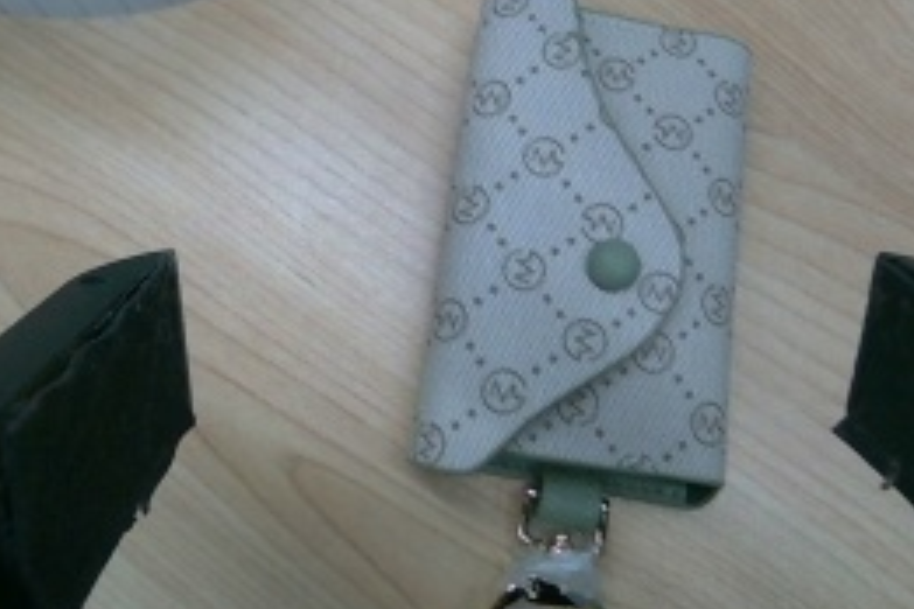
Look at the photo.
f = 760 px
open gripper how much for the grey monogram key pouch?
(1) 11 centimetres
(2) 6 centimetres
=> (2)
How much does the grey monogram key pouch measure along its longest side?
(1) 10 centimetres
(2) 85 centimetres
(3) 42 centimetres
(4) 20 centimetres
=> (1)
